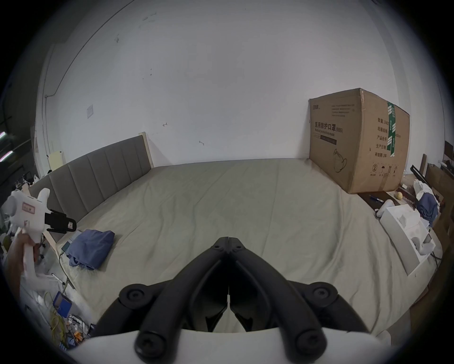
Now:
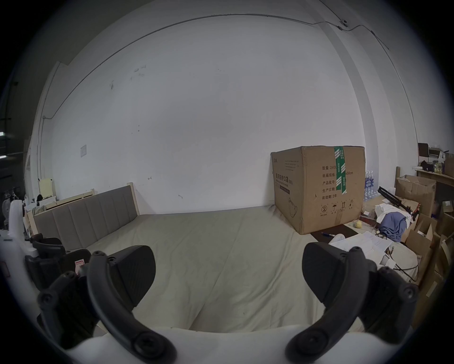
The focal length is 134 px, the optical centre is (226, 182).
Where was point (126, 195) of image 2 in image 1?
[138, 146]
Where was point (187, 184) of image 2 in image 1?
[210, 128]
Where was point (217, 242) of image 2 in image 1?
[254, 193]
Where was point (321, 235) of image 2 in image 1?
[369, 198]
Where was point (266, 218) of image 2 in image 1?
[305, 170]
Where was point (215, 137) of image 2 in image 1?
[244, 75]
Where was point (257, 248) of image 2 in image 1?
[307, 204]
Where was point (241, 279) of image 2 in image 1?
[297, 244]
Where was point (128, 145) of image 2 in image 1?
[139, 92]
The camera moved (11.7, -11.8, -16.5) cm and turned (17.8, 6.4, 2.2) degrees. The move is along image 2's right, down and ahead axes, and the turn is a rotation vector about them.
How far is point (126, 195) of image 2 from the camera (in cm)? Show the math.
Match in image 1: (138, 146)
Lens distortion: too large to triangulate
Depth ≈ 118.0 cm
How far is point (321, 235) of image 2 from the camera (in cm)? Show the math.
Match in image 1: (369, 198)
Lens distortion: too large to triangulate
Depth ≈ 60.4 cm
